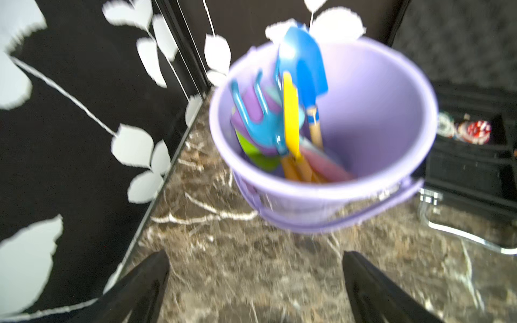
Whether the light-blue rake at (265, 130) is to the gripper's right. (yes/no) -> Yes
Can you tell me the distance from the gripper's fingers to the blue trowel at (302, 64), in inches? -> Approximately 9.0 inches
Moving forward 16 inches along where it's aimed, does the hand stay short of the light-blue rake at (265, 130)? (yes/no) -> No
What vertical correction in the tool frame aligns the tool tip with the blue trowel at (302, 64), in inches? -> 3.2 inches up
